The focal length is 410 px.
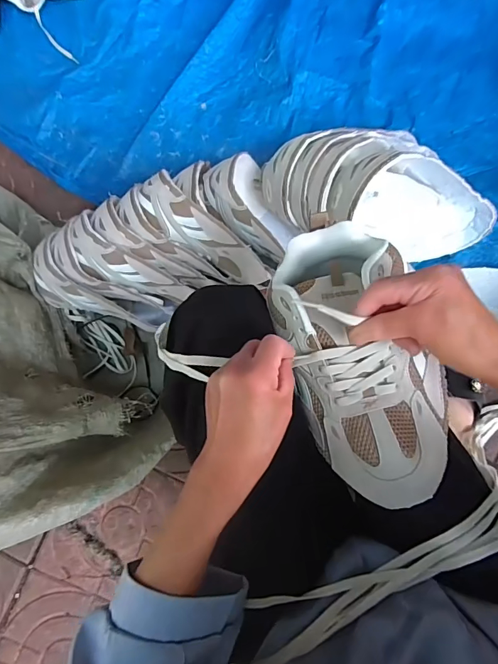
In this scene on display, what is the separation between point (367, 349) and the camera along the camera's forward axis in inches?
13.88

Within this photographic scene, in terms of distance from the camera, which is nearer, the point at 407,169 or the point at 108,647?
the point at 108,647

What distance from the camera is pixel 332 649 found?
324mm

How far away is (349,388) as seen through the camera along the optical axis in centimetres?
35.0

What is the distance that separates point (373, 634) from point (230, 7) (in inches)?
38.64

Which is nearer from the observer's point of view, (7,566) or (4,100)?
(7,566)

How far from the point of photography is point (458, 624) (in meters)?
0.295

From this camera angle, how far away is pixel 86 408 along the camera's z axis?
0.599 metres

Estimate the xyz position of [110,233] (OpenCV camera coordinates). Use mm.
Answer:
(-212, -148, 634)

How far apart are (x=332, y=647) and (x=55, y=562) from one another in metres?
0.608

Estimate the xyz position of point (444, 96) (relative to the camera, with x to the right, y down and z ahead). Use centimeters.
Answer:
(33.5, -40.4, 74.0)

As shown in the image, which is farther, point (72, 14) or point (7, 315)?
point (72, 14)

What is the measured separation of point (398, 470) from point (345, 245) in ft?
0.679

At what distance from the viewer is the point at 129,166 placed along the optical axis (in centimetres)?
79.1

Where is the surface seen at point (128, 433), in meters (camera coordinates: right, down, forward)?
(-0.193, 0.164, 0.651)

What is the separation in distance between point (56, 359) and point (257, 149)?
520 mm

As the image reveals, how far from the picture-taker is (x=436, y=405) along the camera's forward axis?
361mm

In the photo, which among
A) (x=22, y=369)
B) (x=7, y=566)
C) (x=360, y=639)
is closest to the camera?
(x=360, y=639)

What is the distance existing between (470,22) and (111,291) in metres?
0.767

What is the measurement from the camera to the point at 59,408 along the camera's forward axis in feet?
1.933

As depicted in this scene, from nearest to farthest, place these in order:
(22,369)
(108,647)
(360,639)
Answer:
(108,647) → (360,639) → (22,369)

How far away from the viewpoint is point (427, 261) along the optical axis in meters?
0.699

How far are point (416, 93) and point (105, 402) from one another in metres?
0.737
